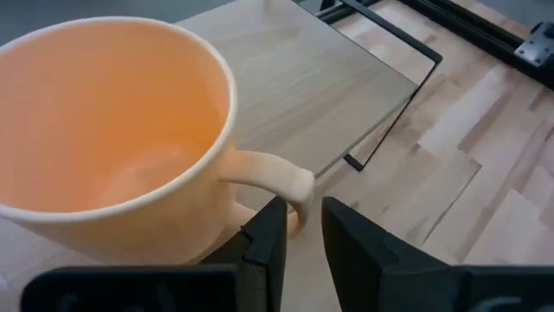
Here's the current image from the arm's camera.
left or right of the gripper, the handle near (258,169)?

Left

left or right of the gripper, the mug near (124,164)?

Left

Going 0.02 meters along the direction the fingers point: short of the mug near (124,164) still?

Yes

